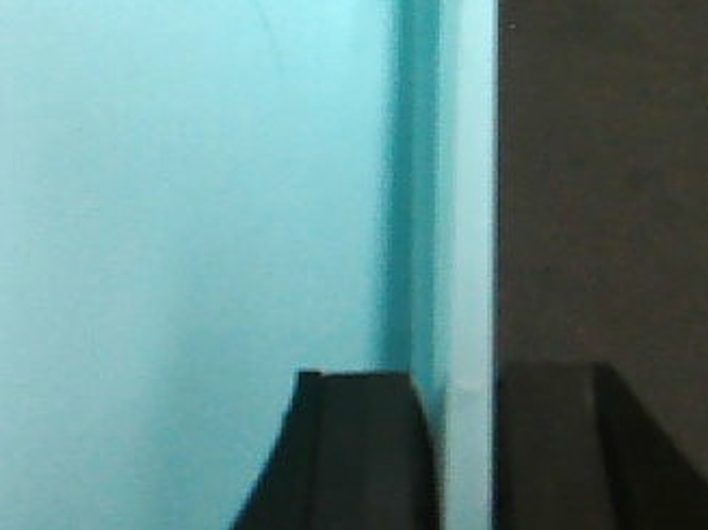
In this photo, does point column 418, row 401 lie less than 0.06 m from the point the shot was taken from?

no

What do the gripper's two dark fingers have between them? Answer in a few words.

The wall of a light blue bin

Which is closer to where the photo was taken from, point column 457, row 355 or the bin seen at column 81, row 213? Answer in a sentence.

In this photo, of point column 457, row 355 and the bin seen at column 81, row 213, the one closer to the camera is point column 457, row 355.

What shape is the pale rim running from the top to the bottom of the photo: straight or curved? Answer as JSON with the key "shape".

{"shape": "straight"}

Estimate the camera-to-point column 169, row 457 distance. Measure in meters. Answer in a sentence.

Point column 169, row 457 sits 0.214 m from the camera.

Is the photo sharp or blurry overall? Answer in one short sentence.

The photo is blurry and soft, with little fine detail.

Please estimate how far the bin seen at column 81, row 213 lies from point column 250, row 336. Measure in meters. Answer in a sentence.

Going straight from the bin seen at column 81, row 213 to point column 250, row 336 covers 0.041 m.

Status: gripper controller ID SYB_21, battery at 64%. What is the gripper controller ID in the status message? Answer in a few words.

SYB_21

